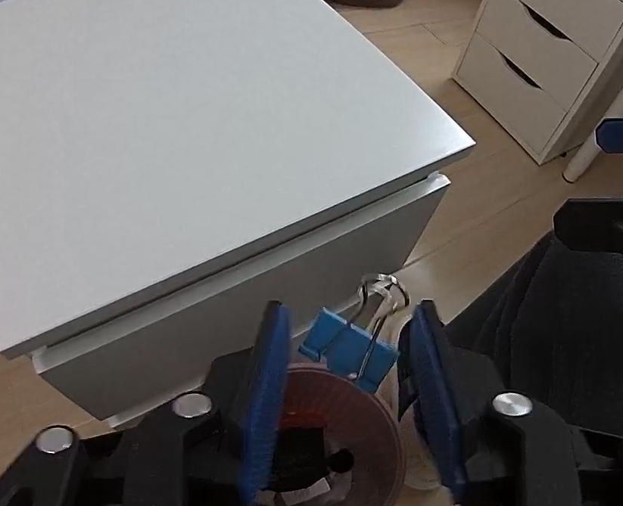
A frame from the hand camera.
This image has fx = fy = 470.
Of the pair the spot at (98, 334) and the spot at (480, 311), the one farther out is the spot at (480, 311).
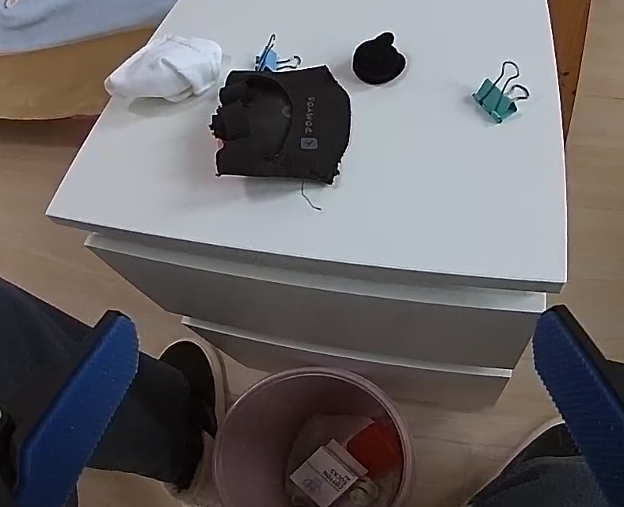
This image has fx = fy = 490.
Of the pair the spot at (169, 280) and the spot at (616, 242), the one farther out is the spot at (616, 242).
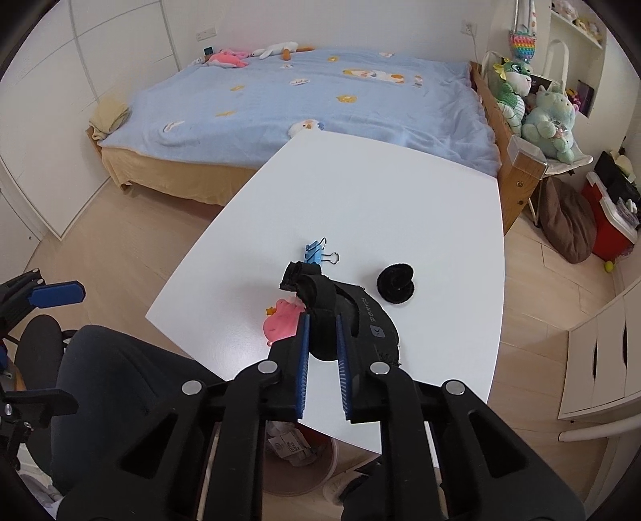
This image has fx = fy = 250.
Of the pair the spot at (221, 398) and the spot at (437, 289), the one farther out is the spot at (437, 289).
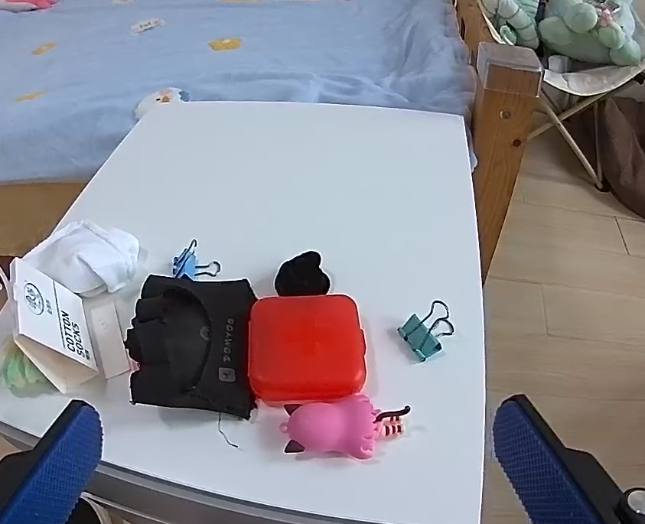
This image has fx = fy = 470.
Of the pair the spot at (511, 125) and the spot at (3, 341), the one farther out is the spot at (511, 125).
